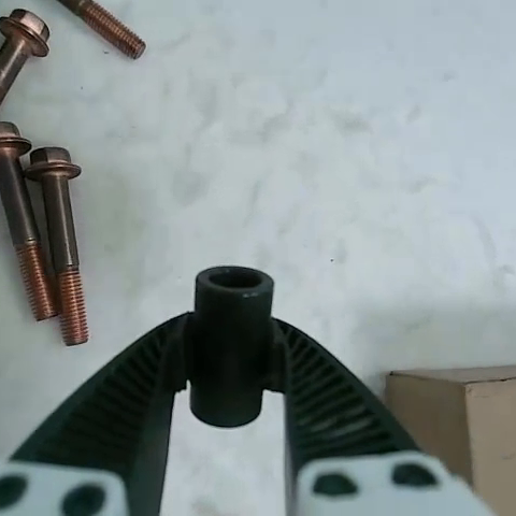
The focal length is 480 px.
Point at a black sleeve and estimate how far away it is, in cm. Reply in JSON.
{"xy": [232, 302], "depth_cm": 11.6}
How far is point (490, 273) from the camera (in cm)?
23.9
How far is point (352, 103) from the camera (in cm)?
23.5
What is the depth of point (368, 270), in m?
0.22
